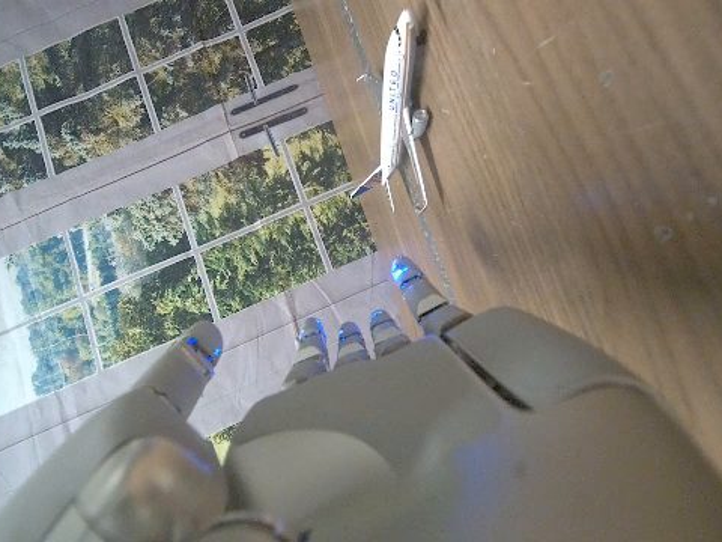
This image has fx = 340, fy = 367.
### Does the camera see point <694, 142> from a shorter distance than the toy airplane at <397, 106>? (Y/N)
Y

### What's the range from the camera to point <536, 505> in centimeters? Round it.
5 cm

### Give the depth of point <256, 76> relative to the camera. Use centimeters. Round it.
59 cm

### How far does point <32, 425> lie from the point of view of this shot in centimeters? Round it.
47 cm

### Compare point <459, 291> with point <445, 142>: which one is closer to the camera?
point <445, 142>

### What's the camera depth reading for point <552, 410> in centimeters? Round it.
6 cm

